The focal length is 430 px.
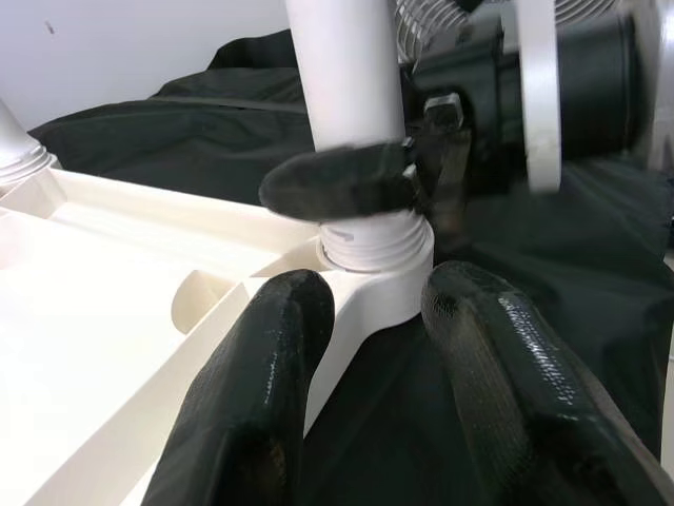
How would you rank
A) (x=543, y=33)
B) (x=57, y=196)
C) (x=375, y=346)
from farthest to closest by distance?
(x=57, y=196), (x=375, y=346), (x=543, y=33)

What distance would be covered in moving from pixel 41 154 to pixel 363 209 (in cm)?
30.0

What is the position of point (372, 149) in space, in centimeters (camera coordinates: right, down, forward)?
(1.2, -3.8, 16.2)

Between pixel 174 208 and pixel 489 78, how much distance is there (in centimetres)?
19.8

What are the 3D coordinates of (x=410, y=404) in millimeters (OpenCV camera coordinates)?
(31, 68, 191)

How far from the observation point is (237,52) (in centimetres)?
67.3

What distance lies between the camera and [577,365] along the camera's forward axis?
0.062 metres

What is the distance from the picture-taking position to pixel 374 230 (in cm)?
19.4

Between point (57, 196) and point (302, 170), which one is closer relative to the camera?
point (302, 170)

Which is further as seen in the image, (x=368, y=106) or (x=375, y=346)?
(x=375, y=346)

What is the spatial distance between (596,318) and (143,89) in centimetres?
63.0

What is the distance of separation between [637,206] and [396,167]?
0.215 metres

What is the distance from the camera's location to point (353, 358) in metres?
0.217

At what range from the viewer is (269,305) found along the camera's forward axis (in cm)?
7.6

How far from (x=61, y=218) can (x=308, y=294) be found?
0.304m

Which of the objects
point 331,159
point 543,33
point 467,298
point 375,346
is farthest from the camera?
point 375,346

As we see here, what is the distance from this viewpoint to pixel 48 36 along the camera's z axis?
51.7 centimetres

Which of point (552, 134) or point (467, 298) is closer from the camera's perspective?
point (467, 298)

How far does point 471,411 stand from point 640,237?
0.248 metres

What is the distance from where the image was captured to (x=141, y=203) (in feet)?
0.914

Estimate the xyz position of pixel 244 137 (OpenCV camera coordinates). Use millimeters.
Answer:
(-97, -115, 442)

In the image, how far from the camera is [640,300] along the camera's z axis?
0.222 metres

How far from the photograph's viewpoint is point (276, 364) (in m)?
0.064
